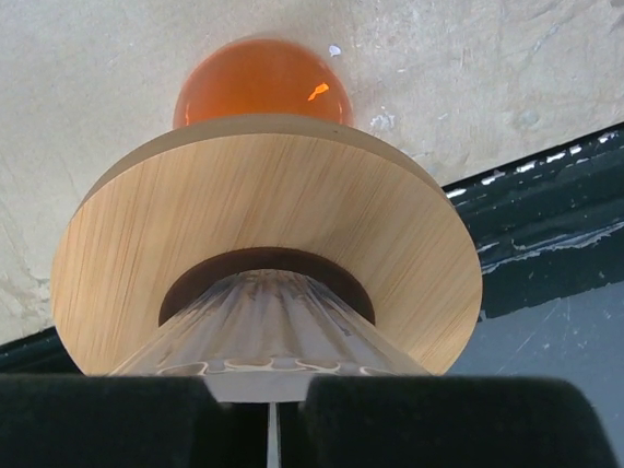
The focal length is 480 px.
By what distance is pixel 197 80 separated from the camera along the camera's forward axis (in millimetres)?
225

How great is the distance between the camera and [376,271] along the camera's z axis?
121 millimetres

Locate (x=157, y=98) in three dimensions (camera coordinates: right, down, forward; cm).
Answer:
(-7.8, -6.8, 23.6)

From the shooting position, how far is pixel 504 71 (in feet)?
0.793

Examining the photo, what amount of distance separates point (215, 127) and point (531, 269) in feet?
0.876

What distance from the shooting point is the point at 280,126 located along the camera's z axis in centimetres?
10.5

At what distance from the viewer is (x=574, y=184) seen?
281 mm

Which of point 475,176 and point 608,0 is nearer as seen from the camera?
point 608,0

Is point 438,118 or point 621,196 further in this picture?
point 621,196

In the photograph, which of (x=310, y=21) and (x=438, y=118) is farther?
(x=438, y=118)

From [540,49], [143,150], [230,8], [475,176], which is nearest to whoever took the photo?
[143,150]

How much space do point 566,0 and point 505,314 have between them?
0.649 ft

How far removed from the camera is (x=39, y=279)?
0.988 ft

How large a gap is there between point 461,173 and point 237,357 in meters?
0.222

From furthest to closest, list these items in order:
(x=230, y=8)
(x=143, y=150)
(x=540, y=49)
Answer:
(x=540, y=49)
(x=230, y=8)
(x=143, y=150)

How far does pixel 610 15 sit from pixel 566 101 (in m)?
0.041

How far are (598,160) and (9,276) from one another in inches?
14.36

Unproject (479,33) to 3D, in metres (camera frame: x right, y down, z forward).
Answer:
(0.078, -0.094, 0.229)

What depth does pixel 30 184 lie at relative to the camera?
0.848 feet

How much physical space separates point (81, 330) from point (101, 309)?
0.012 metres

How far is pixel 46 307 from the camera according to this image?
317mm

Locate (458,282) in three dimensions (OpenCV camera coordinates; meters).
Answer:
(0.037, 0.013, 0.125)

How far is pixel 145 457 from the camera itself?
30 mm
